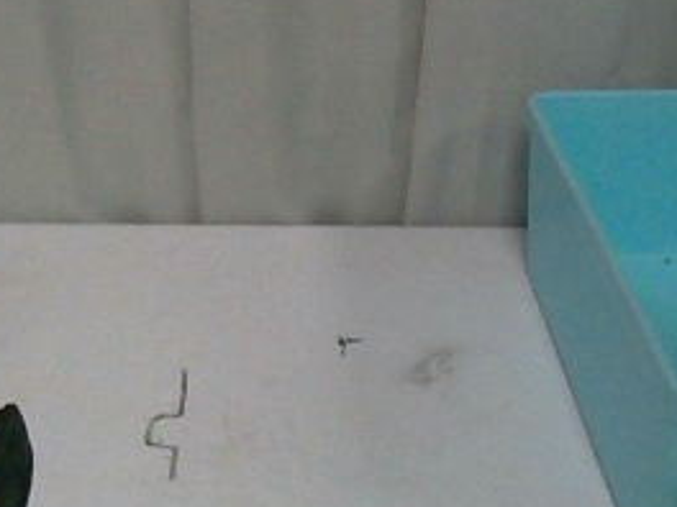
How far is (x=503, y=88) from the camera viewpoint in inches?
21.39

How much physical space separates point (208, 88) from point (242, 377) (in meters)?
0.155

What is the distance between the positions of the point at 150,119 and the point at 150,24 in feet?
0.191

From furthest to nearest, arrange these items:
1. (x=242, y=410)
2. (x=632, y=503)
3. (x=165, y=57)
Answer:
(x=165, y=57) → (x=242, y=410) → (x=632, y=503)

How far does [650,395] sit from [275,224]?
0.286 metres

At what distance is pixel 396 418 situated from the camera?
18.73 inches

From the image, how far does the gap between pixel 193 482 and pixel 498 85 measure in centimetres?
25.8

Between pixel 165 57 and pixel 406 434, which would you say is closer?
pixel 406 434

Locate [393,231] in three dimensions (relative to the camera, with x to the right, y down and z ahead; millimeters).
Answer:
(32, -13, 602)

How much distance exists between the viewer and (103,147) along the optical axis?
22.48 inches

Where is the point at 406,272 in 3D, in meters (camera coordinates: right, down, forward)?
(0.038, 0.010, 0.570)

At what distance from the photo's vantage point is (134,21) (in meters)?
0.521

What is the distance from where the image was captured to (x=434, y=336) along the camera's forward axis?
52.5cm

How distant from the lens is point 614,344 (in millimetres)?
411

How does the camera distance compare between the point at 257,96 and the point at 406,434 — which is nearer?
the point at 406,434

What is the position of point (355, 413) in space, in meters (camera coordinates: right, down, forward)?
(0.008, 0.074, 0.479)

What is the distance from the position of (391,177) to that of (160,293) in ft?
0.481

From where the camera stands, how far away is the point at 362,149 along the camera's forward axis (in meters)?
0.576

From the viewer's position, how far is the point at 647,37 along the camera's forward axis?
543 mm

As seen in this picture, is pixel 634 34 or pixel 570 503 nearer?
pixel 570 503

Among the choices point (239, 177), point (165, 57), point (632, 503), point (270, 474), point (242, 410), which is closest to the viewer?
point (632, 503)

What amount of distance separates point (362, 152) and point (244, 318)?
11.8cm

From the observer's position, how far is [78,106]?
552 millimetres
